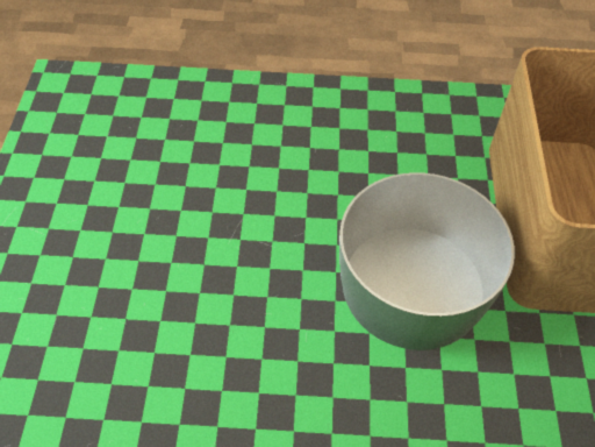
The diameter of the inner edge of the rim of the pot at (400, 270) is 13 cm.
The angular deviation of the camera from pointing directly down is 36 degrees.
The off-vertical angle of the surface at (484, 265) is 9 degrees.
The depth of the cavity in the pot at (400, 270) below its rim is 6 cm.
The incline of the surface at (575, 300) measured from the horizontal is 90 degrees.
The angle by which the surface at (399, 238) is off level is 0 degrees.
